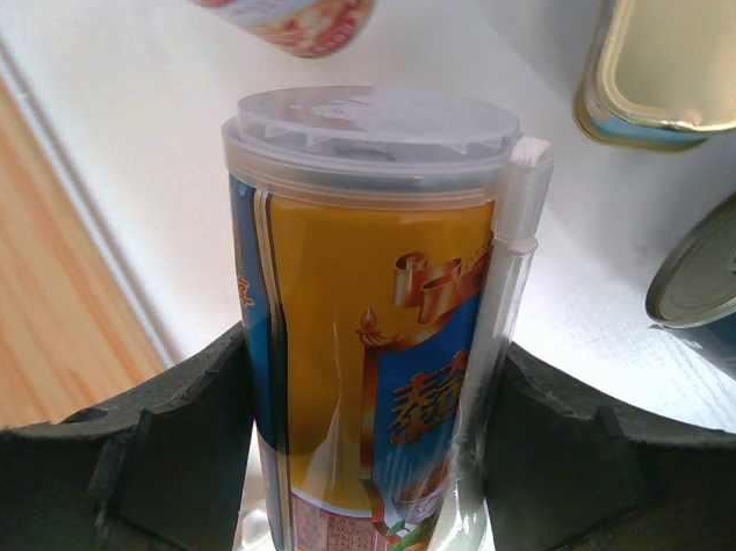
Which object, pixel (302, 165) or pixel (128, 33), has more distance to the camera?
pixel (128, 33)
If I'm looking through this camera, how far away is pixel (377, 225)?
approx. 7.3 centimetres
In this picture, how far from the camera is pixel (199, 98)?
approx. 24.8 centimetres
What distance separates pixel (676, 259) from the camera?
approx. 18.1 centimetres
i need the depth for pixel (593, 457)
approx. 6.4 centimetres
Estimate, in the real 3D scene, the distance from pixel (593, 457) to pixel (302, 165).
approx. 6.2 centimetres
